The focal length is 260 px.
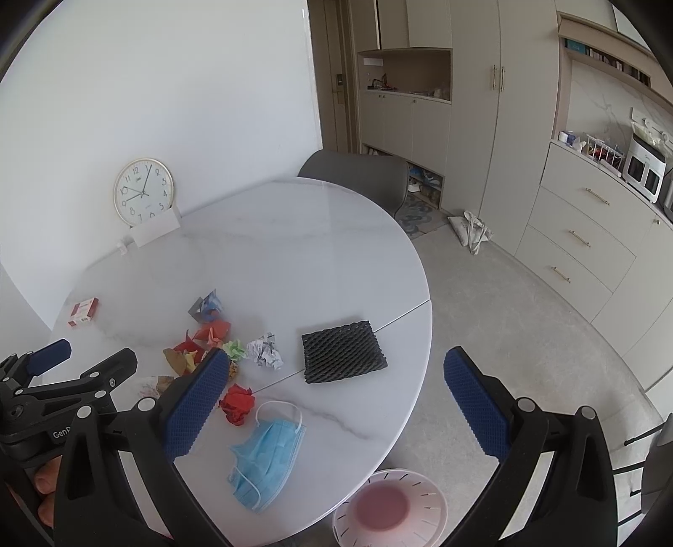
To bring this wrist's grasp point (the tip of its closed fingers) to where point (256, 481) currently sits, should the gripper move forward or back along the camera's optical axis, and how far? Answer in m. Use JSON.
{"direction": "forward", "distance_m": 0.123}

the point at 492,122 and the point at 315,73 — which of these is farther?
the point at 315,73

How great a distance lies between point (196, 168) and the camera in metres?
0.793

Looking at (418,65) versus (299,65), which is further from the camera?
(418,65)

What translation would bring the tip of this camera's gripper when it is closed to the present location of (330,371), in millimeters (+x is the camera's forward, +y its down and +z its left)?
(261, 112, 10)

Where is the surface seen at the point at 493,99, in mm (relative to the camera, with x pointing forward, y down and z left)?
(1140, -1140, -1010)

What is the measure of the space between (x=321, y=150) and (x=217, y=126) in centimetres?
45.0

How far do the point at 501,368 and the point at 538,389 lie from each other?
266mm

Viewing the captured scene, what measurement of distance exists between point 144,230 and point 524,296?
204.6cm

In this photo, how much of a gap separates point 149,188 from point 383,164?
85.1 cm

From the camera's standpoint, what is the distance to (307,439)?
0.330 m

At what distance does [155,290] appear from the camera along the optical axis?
1.914ft

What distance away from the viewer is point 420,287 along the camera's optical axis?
52.8 centimetres

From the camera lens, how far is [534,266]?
144.2 centimetres

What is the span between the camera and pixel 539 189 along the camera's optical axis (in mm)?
1178

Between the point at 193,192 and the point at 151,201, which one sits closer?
the point at 151,201

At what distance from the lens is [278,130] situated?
0.886m

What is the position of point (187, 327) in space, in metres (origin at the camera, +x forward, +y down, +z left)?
(0.491, 0.110, 0.323)

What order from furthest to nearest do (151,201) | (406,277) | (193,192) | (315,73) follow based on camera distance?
(315,73), (193,192), (151,201), (406,277)

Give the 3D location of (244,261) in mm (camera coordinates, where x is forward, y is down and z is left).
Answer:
(632, -40, 234)

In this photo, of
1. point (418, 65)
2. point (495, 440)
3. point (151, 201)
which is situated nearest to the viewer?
point (495, 440)

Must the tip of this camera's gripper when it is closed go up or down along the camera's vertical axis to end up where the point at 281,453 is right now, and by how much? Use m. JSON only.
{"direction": "down", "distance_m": 0.210}

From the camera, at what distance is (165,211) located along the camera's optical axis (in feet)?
2.438

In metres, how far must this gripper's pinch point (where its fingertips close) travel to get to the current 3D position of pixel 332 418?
0.287

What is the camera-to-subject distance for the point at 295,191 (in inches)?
35.23

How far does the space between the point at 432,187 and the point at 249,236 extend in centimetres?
189.1

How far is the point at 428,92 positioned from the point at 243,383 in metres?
2.393
